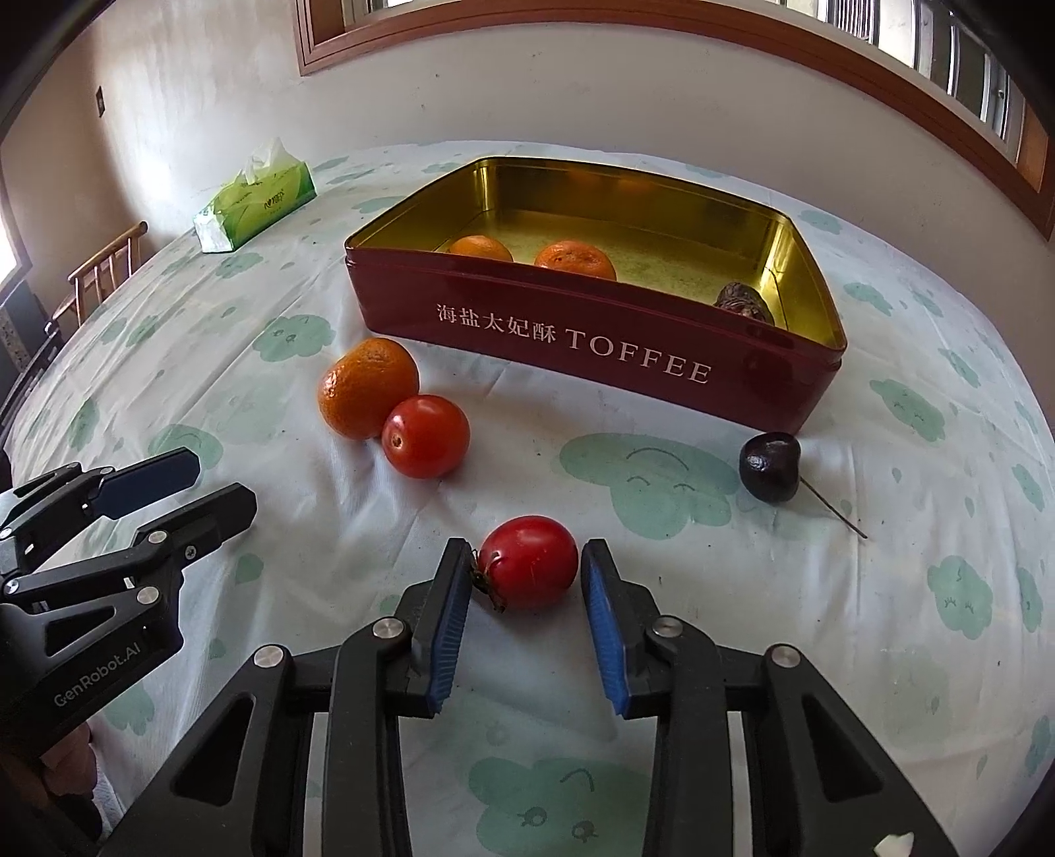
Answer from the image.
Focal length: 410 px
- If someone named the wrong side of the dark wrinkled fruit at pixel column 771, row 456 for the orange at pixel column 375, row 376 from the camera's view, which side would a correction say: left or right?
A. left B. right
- A
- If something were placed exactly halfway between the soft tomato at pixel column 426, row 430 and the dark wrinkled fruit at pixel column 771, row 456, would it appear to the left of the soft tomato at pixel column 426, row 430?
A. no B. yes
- A
